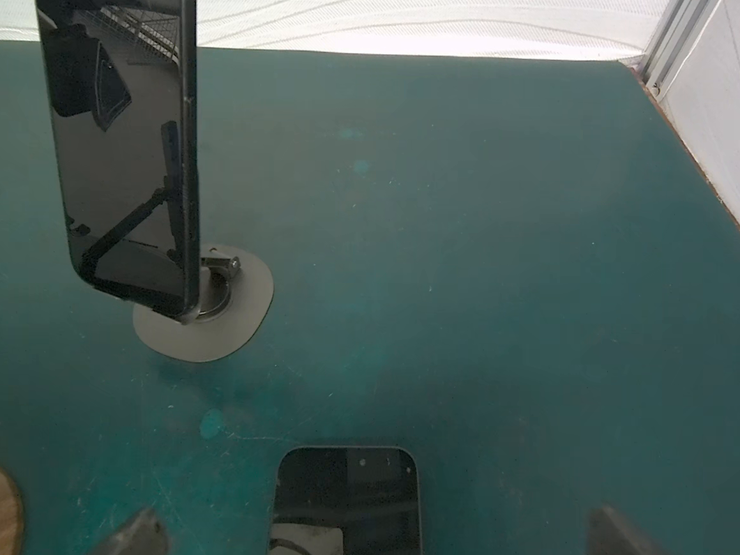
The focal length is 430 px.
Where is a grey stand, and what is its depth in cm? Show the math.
Location: (238, 286)
Opposite edges: (158, 352), (263, 262)
Span in pixels = sqrt((263 - 158)^2 + (352 - 262)^2) = 138 px
Real span: about 8.4 cm
Distance = focal length * real span / span in pixels = 430 * 8.4 / 138 = 26.2 cm
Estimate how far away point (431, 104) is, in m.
0.416
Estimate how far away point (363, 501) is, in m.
0.213
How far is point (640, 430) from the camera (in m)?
0.245
